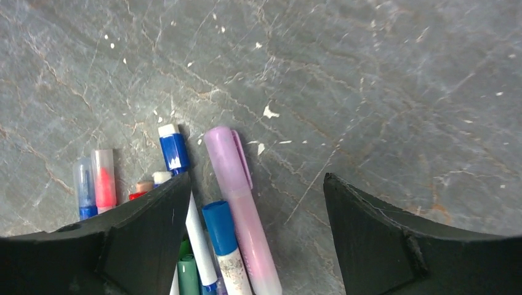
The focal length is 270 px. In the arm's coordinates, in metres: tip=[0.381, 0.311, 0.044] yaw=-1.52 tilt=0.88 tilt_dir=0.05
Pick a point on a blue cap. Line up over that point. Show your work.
Blue cap: pixel (216, 210)
Going straight down, the gripper lands at: (257, 172)
Gap right in the picture ≈ -0.024 m
Gap up in the picture ≈ -0.021 m
Picture right, in the arm's axes = (cos(yaw), sin(yaw)) = (cos(-1.52), sin(-1.52)) = (0.051, -0.999)
Picture up, in the arm's axes = (-sin(yaw), cos(yaw)) = (0.999, 0.051)
Move = gap right · picture right + gap up · picture up = -0.024 · (0.051, -0.999) + (-0.021) · (0.999, 0.051) = (-0.022, 0.023) m
Goal = tip + move = (0.381, 0.311) + (-0.022, 0.023) = (0.359, 0.334) m
Length of the move = √((-0.022)² + 0.023²) = 0.032 m
Lined up to begin with (within 0.02 m)? 0.032 ≥ 0.02, so no
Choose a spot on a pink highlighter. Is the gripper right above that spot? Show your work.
Pink highlighter: pixel (221, 138)
Going straight down, the gripper lands at: (257, 172)
Gap right in the picture ≈ -0.021 m
Gap up in the picture ≈ 0.023 m
Picture right, in the arm's axes = (cos(yaw), sin(yaw)) = (cos(-1.52), sin(-1.52)) = (0.051, -0.999)
Picture up, in the arm's axes = (-sin(yaw), cos(yaw)) = (0.999, 0.051)
Move = gap right · picture right + gap up · picture up = -0.021 · (0.051, -0.999) + 0.023 · (0.999, 0.051) = (0.022, 0.022) m
Goal = tip + move = (0.381, 0.311) + (0.022, 0.022) = (0.403, 0.333) m
Length of the move = √(0.022² + 0.022²) = 0.031 m
Lined up (within 0.02 m)? 0.031 ≥ 0.02, so no
